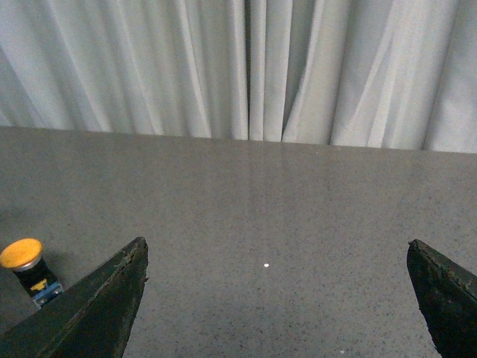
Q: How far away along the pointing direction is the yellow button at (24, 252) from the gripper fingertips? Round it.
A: about 17 cm
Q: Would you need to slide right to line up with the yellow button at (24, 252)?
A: no
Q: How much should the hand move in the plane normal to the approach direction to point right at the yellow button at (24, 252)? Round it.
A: left 25 cm, down 16 cm
